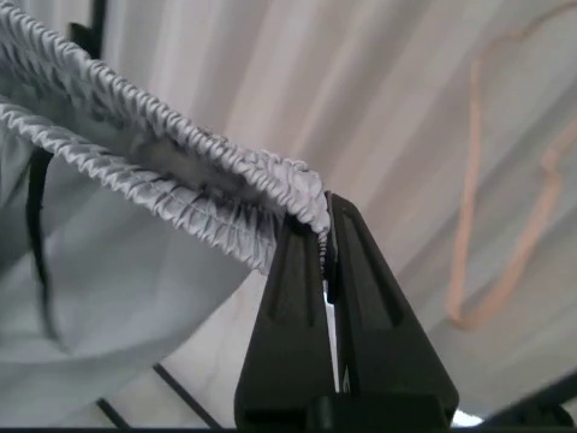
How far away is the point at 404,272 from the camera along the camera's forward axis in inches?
44.10

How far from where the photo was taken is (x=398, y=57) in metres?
0.927

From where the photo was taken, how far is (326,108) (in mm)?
1071

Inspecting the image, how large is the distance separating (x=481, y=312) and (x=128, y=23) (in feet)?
4.774

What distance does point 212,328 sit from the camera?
3.650ft

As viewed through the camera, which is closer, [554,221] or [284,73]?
[554,221]

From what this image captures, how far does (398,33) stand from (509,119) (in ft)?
1.051

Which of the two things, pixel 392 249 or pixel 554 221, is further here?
pixel 392 249

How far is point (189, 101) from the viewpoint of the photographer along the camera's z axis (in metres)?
1.317

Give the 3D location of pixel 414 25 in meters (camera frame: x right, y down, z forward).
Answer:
(0.288, -0.437, 0.881)

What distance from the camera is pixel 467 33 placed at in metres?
0.825

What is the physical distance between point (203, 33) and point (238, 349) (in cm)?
95.1

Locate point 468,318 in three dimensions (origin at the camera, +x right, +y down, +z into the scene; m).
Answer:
(0.506, 0.287, 1.084)

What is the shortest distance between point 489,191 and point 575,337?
426 millimetres

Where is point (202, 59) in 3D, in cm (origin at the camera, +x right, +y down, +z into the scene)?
(-27.2, -49.5, 121.5)

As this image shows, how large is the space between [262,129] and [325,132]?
8.63 inches

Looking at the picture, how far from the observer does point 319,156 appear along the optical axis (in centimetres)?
115.1

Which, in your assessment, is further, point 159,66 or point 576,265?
point 159,66

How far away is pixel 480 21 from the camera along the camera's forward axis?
804 mm

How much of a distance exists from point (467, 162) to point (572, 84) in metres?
0.255

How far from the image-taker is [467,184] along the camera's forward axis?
945mm
